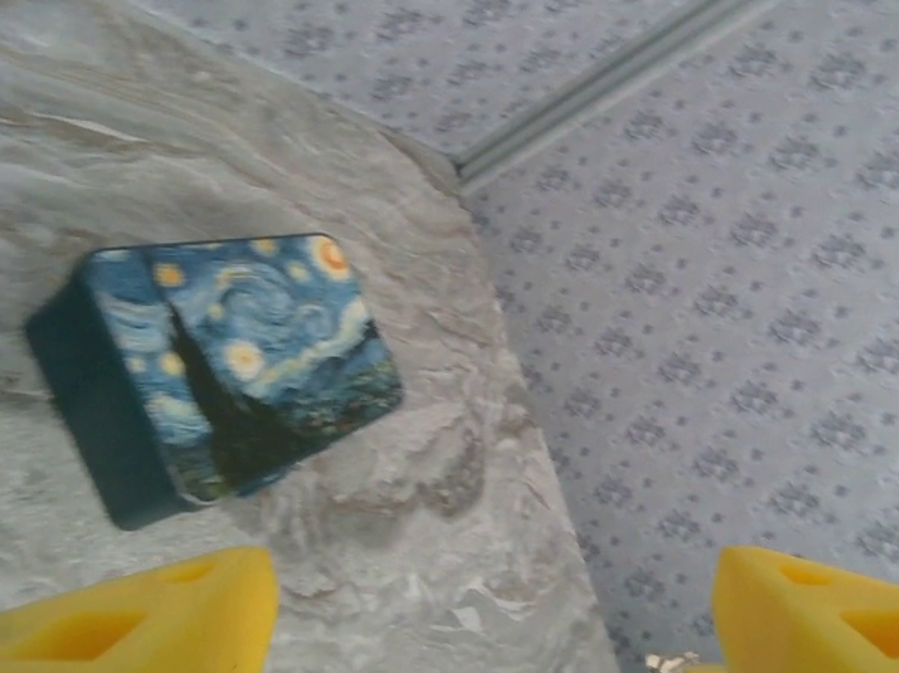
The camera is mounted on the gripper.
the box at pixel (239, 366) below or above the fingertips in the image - above
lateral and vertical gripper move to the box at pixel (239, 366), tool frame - left: 13.1 cm / down: 6.3 cm
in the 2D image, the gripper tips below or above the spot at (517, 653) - above
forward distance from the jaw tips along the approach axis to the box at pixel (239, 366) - 20.2 cm
